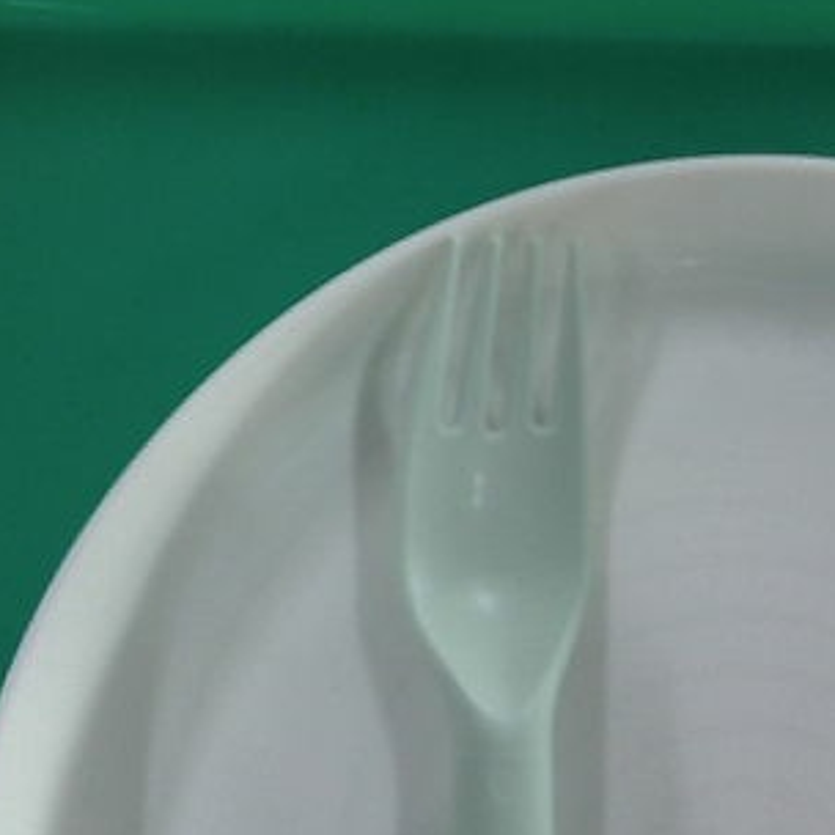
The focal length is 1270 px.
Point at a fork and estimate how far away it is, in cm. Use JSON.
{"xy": [495, 561], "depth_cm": 15.8}
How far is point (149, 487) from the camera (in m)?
0.149
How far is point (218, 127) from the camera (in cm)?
17.4
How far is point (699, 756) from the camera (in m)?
0.159
